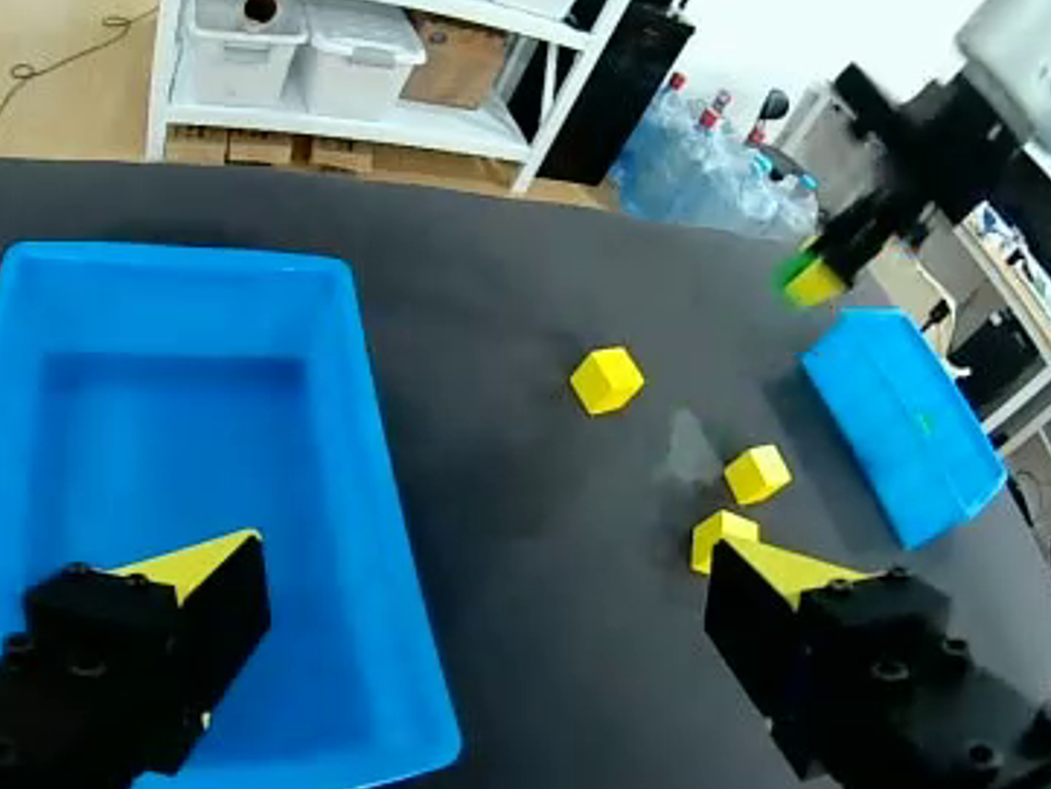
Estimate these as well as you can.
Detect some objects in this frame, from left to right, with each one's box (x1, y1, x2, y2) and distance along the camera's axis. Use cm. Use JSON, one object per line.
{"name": "cardboard box", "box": [166, 128, 227, 166], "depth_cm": 145.1}
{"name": "white storage shelf", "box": [169, 79, 530, 163], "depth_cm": 177.2}
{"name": "cardboard box", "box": [227, 131, 294, 166], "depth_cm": 150.1}
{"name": "cardboard box", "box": [402, 12, 507, 111], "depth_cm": 165.2}
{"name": "yellow cube", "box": [571, 346, 643, 416], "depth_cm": 37.9}
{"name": "yellow cube", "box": [690, 510, 760, 576], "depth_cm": 33.2}
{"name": "yellow cube", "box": [725, 445, 792, 504], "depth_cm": 37.3}
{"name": "large blue plastic tray", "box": [804, 309, 1004, 550], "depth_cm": 41.8}

